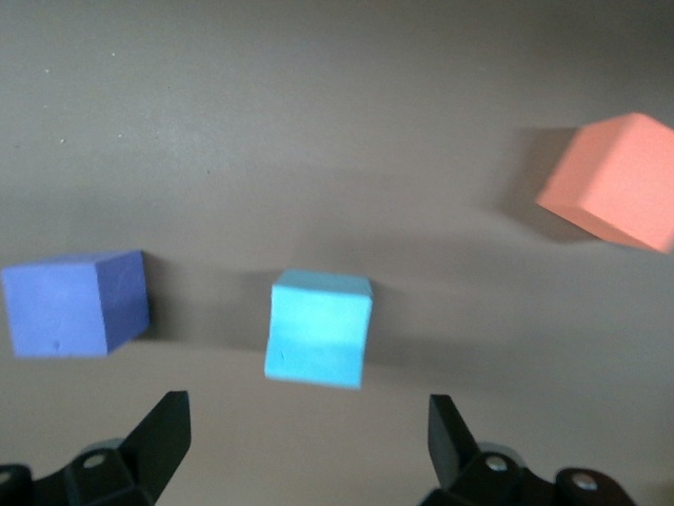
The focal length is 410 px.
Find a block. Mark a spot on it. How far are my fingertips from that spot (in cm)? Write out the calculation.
Where the fingertips would meet: at (312, 403), depth ≈ 16.4 cm
Block: at (318, 328), depth ≈ 25.7 cm
Forward = object depth − fingertip depth = 25.7 − 16.4 = 9.3 cm
Right of the fingertips ≈ -0.2 cm
Down from the fingertips ≈ -1.3 cm
Distance = √(forward² + right² + down²) = √(9.3² + (-0.2)² + (-1.3)²) = 9.4 cm
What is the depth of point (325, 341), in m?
0.26
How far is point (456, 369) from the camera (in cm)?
32.2
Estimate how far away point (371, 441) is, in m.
0.33
